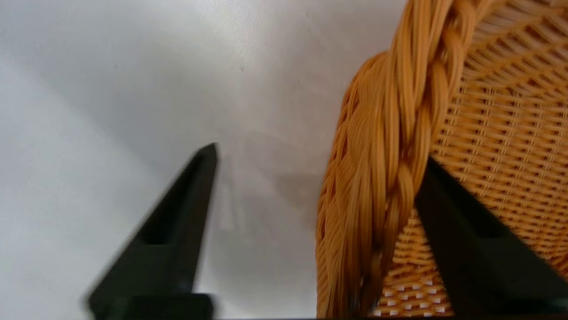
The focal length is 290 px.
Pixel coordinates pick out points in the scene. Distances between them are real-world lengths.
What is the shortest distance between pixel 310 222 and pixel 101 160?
0.11 meters

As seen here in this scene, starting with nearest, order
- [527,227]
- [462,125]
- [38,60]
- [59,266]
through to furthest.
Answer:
1. [38,60]
2. [59,266]
3. [462,125]
4. [527,227]

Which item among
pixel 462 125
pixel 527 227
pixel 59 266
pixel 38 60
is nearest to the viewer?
pixel 38 60

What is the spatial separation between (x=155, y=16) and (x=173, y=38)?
1.0cm

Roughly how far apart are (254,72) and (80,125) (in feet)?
0.25

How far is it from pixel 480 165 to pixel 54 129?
221 millimetres

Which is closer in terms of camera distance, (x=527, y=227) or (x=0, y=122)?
(x=0, y=122)

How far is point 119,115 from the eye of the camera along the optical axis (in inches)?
4.83

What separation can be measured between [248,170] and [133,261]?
0.267 feet

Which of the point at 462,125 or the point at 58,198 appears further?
the point at 462,125

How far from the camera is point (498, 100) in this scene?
164 mm

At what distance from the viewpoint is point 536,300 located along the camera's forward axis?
2.37 inches

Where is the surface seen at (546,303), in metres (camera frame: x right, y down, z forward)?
(0.056, 0.031, 0.060)

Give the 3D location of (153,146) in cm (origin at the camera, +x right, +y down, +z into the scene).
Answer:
(-5.8, -0.6, 13.1)

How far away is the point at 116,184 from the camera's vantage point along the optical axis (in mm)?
134

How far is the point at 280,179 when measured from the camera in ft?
0.50

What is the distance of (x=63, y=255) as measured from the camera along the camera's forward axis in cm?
13.9

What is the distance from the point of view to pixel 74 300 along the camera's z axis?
0.490 ft

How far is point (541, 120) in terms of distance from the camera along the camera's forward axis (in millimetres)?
173

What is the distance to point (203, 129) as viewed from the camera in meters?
0.13

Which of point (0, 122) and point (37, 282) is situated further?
point (37, 282)

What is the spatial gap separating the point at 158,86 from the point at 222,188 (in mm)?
56

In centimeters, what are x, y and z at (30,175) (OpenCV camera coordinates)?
(-10.7, 0.7, 12.4)
